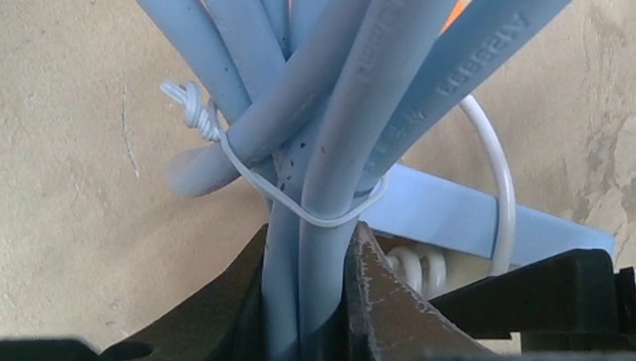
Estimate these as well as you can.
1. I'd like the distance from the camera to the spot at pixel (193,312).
About 9.4 cm
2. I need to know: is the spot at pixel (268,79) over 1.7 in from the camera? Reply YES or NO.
YES
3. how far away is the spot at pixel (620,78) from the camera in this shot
About 33.3 cm
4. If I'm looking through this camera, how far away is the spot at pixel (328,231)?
About 9.2 cm
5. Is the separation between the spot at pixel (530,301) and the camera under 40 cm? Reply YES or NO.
YES
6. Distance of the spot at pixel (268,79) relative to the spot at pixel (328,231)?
About 2.5 cm
